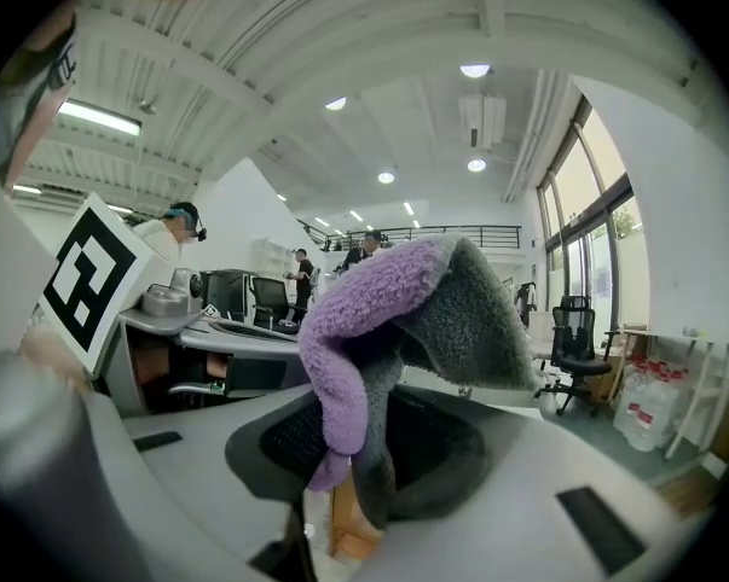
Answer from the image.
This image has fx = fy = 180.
Of the two, the point at (369, 325) and the cloth at pixel (392, 332), which one is farther back?

the cloth at pixel (392, 332)

What distance separates the point at (329, 331) from the camera? Give it in cm.

6.4 centimetres

Find the distance between the point at (243, 314) and the camera. Give it in cm.

201.1 centimetres

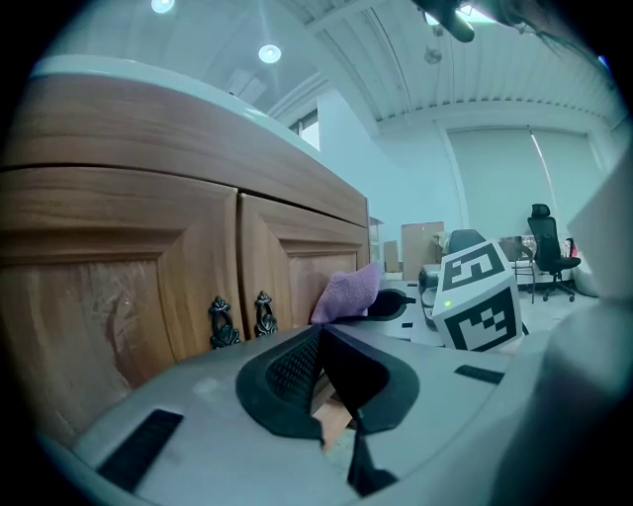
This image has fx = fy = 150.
Of the two, the cloth at pixel (347, 294) and the dark ornate handles at pixel (226, 334), which one is farther back?

the cloth

What distance separates the point at (382, 149) from the camera? Give it in cm.

205.7 centimetres

Find the distance between the point at (414, 149) and the camera. Give it in cm.

176.0 centimetres

